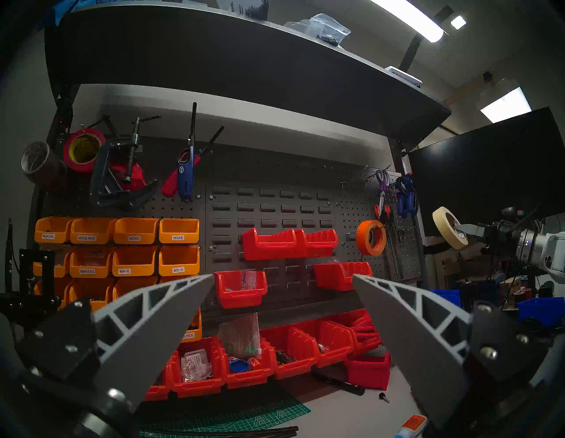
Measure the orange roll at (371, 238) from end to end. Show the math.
Actual size ≈ 11.5 cm
Endpoints: (371, 220), (371, 255)
Size in the image = 255 - 220 = 35 px
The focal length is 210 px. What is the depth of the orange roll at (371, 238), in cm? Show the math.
Depth = focal length * actual size / size in the image = 210 * 11.5 / 35 = 69.0 cm
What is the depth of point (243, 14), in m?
0.451
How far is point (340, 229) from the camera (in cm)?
79.0
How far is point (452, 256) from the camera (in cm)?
117.5
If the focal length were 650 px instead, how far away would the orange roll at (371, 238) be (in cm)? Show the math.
Depth = focal length * actual size / size in the image = 650 * 11.5 / 35 = 213.6 cm
